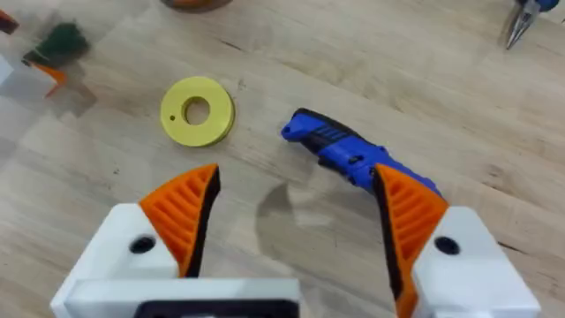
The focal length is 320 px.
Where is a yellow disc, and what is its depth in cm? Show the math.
Location: (205, 133)
Edges: (161, 111), (233, 111)
Size in pixels = 233 - 161 = 72 px
True size ≈ 9.1 cm
Depth = focal length * true size / size in pixels = 320 * 9.1 / 72 = 40.4 cm
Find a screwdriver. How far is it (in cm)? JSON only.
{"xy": [526, 17], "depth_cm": 40.5}
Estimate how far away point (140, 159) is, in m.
0.41
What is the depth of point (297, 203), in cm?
39.6
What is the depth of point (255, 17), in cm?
42.9
